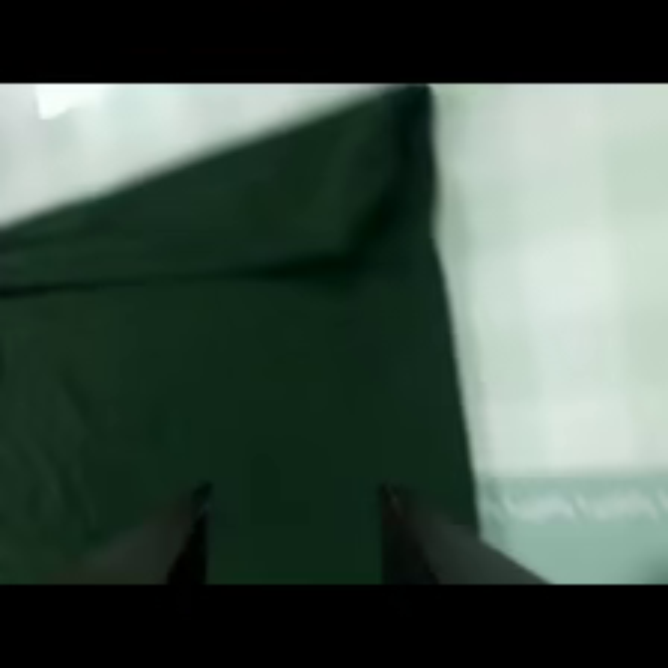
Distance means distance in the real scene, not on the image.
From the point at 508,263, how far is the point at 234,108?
0.646 ft

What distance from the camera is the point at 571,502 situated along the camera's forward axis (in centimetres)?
33.3

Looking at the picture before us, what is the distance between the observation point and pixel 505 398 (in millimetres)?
345

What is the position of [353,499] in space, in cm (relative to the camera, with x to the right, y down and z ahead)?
(3.5, 7.2, 38.3)

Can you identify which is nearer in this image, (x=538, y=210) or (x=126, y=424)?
(x=538, y=210)

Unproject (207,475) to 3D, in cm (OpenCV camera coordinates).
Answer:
(-5.3, 6.7, 43.7)

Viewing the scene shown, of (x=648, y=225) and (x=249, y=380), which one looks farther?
(x=249, y=380)

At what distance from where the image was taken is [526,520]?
346 millimetres

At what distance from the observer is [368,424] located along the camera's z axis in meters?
0.38

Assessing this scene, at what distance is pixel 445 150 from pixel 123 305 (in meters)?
0.24

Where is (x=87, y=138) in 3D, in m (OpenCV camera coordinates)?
(-0.146, -0.168, 0.495)

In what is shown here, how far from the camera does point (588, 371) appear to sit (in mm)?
320

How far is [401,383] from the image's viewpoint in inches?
14.71

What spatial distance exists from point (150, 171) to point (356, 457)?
24.0 cm

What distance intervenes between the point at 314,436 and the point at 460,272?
12.5cm

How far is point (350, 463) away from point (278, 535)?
63mm

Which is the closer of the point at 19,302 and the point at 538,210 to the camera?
the point at 538,210

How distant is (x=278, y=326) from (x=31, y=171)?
0.27m

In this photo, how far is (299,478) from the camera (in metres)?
0.40

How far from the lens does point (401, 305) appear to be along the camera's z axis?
1.213 feet

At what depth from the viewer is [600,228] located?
309 mm
